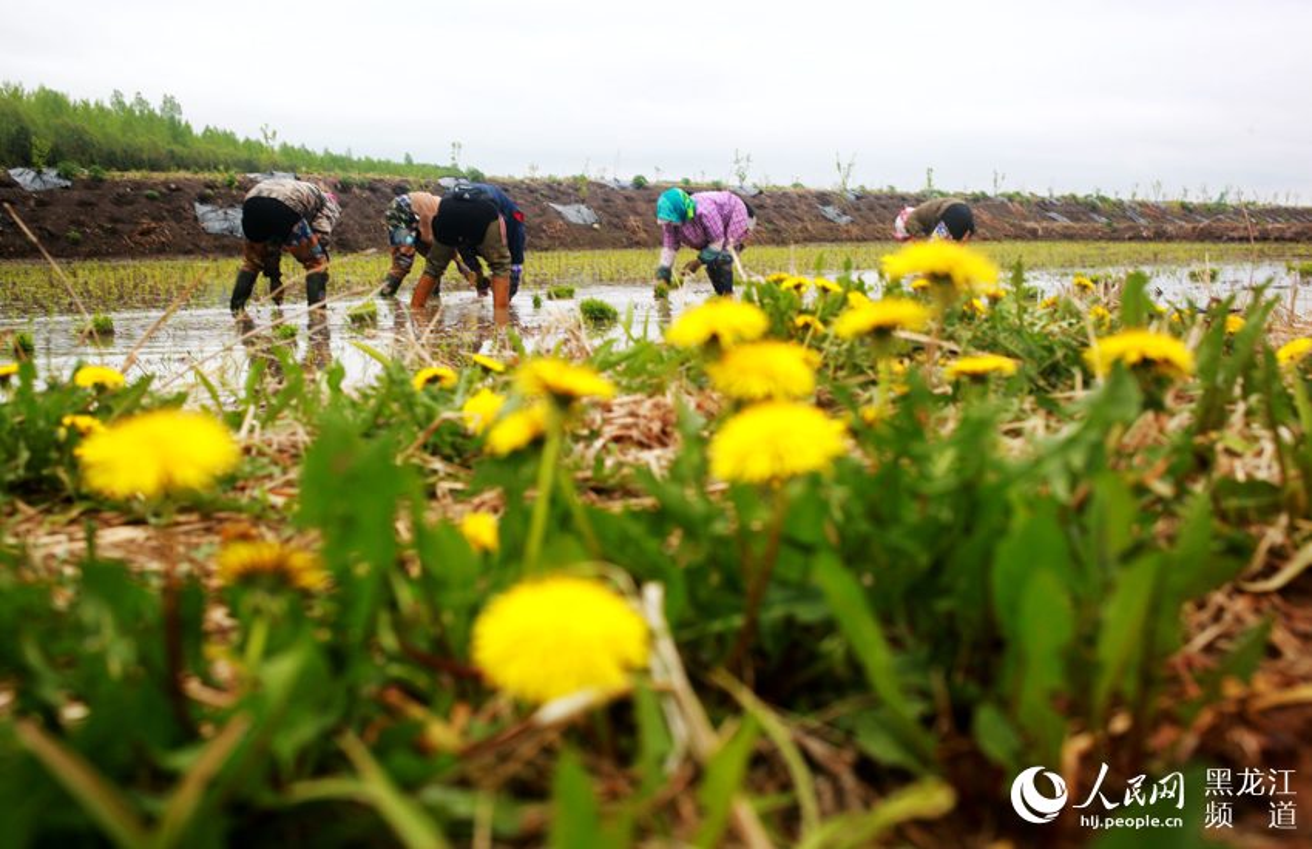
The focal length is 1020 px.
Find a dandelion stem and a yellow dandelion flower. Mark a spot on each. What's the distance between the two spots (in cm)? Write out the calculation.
Dandelion stem: at (760, 584), depth ≈ 26.5 cm
Yellow dandelion flower: at (559, 639), depth ≈ 24.6 cm
Difference in the image plane ≈ 5.1 cm
Depth difference = 26.5 - 24.6 = 1.9 cm
Straight-line distance = sqrt(difference in the image plane^2 + depth difference^2) = sqrt(5.1^2 + 1.9^2) = 5.4 cm
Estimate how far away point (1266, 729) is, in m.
0.27
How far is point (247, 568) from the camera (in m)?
0.26
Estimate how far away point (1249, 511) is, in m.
0.30
